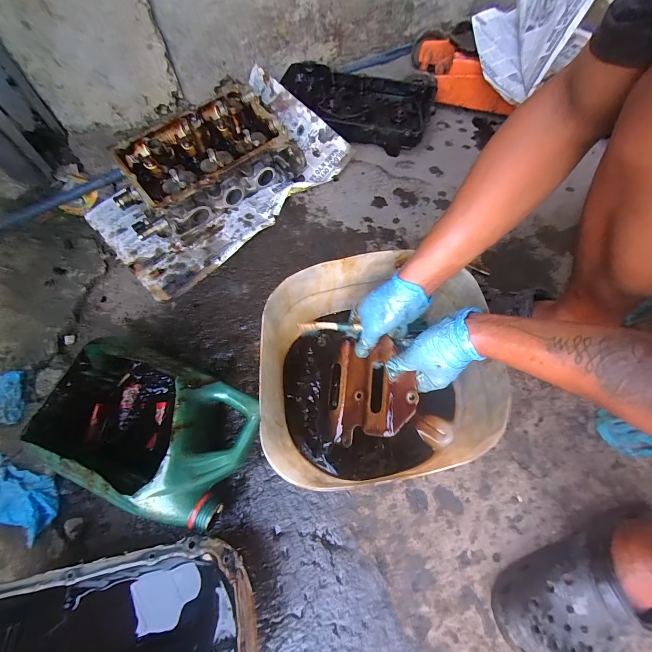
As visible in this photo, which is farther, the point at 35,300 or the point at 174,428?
the point at 35,300

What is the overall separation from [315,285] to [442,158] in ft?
1.761

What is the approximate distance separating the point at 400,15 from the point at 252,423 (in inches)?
42.14

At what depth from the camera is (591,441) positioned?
490 mm

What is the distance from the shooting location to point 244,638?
0.334 m

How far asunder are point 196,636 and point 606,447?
615 millimetres

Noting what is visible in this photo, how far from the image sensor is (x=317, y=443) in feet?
1.568

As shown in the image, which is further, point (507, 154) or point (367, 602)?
point (367, 602)

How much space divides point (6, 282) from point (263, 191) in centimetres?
54.3

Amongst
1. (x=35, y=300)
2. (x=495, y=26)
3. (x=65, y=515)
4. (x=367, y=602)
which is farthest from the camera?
(x=495, y=26)

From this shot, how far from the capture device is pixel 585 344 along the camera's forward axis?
11.13 inches

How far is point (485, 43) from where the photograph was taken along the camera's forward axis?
0.707 m

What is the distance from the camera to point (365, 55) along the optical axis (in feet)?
2.898

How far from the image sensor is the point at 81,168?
29.16 inches

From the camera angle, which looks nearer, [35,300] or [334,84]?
[35,300]

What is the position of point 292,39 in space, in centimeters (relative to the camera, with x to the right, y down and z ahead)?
(-8.0, -68.5, 76.4)

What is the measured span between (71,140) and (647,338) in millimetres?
1012

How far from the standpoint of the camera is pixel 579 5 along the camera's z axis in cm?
60.6

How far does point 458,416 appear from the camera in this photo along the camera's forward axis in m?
0.490

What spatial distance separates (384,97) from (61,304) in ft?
2.749

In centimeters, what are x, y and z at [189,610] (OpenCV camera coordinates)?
(-16.9, 35.4, 39.8)

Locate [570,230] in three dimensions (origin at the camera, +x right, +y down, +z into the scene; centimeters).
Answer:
(50.7, -19.8, 66.2)

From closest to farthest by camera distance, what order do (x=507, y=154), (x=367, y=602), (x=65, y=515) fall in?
(x=507, y=154), (x=367, y=602), (x=65, y=515)
